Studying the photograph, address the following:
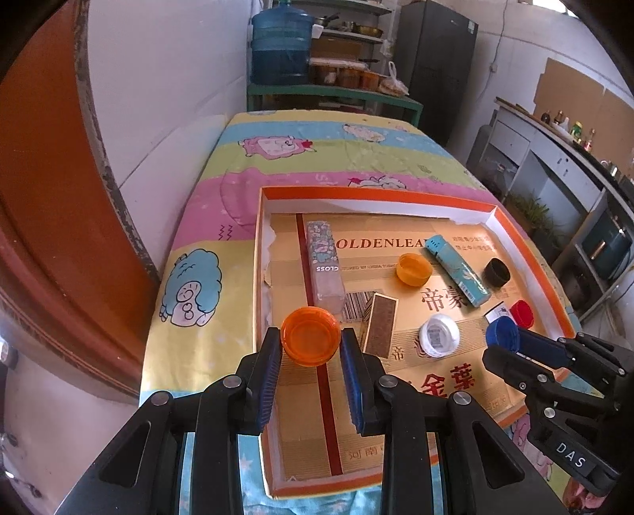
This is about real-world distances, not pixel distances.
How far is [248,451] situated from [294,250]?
15.4 cm

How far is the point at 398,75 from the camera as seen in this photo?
1.524 m

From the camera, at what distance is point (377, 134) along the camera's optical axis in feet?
1.475

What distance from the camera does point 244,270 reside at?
190mm

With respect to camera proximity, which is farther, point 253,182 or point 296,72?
point 296,72

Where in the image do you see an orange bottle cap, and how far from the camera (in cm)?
(310,336), 12.2 cm

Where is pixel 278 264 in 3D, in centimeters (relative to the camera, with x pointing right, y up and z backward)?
(-2.6, 0.6, -19.1)

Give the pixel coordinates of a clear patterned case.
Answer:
(324, 266)

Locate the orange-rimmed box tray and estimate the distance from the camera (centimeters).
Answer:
(380, 193), 23.0 centimeters

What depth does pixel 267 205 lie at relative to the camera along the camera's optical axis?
223 mm

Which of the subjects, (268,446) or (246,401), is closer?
(246,401)

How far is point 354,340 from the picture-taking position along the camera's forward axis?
10.7 cm

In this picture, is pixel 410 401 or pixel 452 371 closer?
pixel 410 401

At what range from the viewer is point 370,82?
870 mm

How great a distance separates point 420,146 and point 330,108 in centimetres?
140.5

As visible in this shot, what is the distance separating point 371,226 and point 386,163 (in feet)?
0.602

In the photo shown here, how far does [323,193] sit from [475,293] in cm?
16.5

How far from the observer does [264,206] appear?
22.3cm

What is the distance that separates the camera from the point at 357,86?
0.884 m

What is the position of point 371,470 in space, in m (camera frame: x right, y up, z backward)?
(0.033, -0.112, -0.102)
